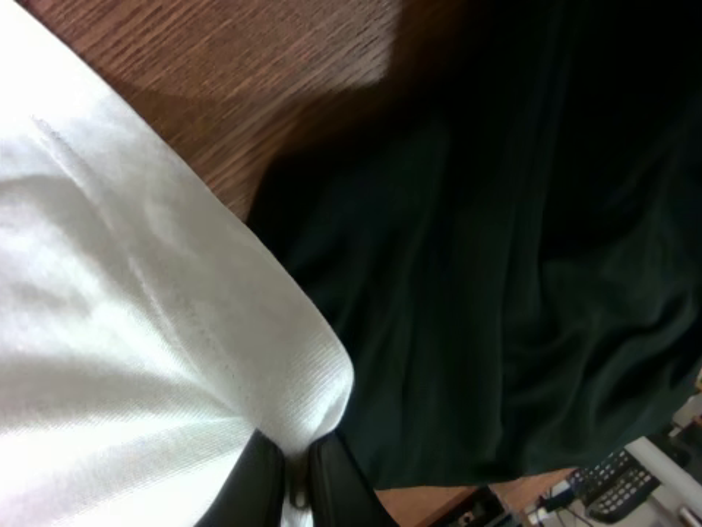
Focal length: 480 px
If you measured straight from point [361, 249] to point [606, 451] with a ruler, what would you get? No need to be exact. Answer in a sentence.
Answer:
Point [361, 249] and point [606, 451] sit about 0.22 metres from each other.
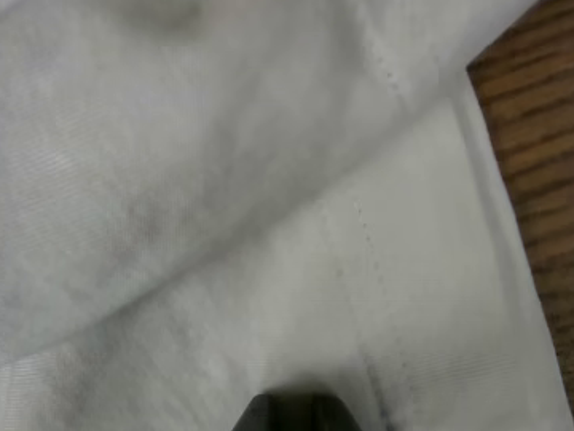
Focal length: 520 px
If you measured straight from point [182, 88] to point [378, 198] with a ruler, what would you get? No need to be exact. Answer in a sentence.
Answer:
Point [182, 88] and point [378, 198] sit about 0.04 metres from each other.
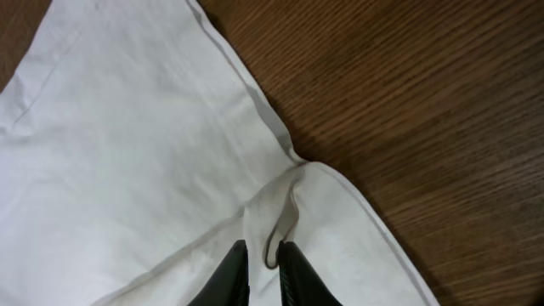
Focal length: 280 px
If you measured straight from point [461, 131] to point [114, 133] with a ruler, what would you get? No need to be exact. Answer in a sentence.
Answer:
Point [461, 131] and point [114, 133] sit about 0.20 metres from each other.
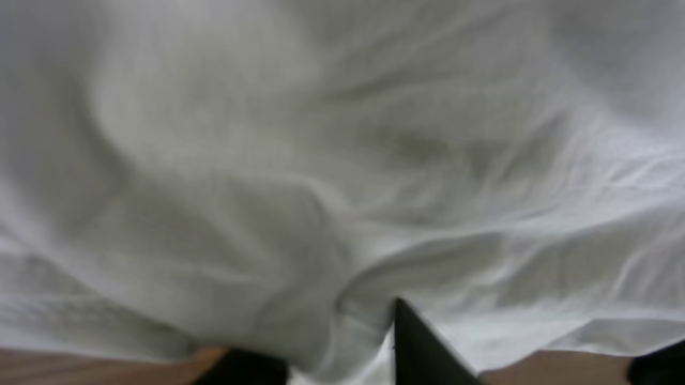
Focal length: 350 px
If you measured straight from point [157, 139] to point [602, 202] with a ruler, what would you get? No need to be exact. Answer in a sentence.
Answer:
Point [157, 139] and point [602, 202] sit about 0.13 metres from each other.
